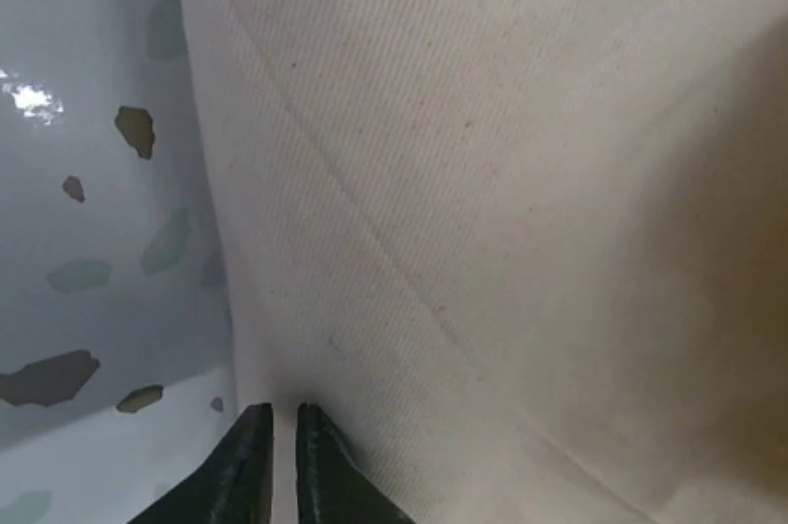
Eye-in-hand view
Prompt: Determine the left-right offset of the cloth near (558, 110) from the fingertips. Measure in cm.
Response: right 5.0

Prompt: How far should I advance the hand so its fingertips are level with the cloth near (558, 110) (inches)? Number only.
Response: 1.2

